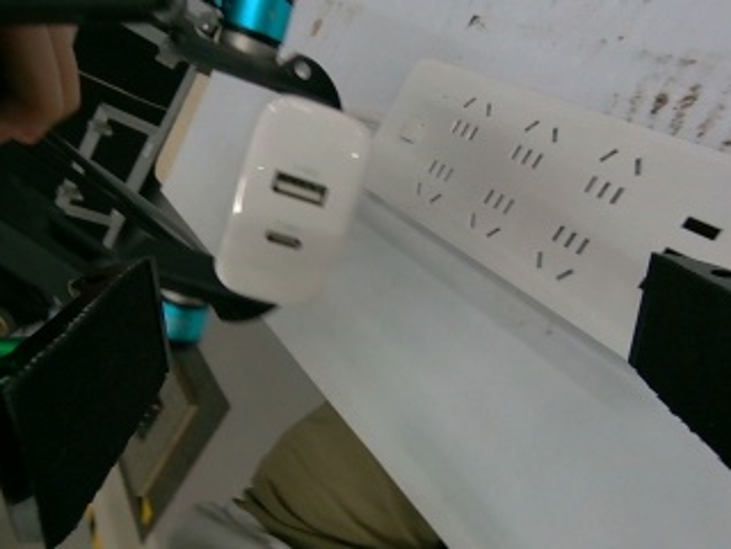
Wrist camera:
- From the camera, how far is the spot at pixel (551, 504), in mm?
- Roughly 231 mm
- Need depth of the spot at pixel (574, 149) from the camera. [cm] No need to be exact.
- Roughly 23 cm
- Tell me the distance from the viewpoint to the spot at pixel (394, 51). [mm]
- Roughly 354 mm
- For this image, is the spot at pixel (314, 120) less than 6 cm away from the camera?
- No
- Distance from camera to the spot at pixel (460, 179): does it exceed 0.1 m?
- Yes
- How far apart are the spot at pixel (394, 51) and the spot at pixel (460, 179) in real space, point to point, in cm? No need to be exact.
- Roughly 15 cm
